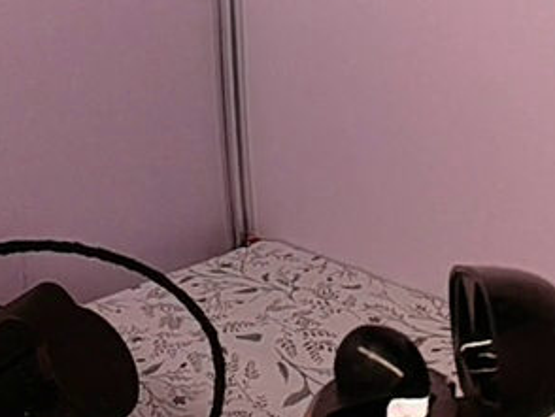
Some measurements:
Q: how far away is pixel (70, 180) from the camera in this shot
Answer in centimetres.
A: Estimated at 84.6 centimetres.
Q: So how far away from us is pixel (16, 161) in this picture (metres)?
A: Maybe 0.789 metres.
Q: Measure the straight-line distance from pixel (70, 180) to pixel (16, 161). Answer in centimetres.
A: My estimate is 8.4 centimetres.
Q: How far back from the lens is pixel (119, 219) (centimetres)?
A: Estimated at 90.8 centimetres.
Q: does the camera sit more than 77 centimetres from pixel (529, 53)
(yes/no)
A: no
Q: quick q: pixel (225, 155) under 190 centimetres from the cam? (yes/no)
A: yes
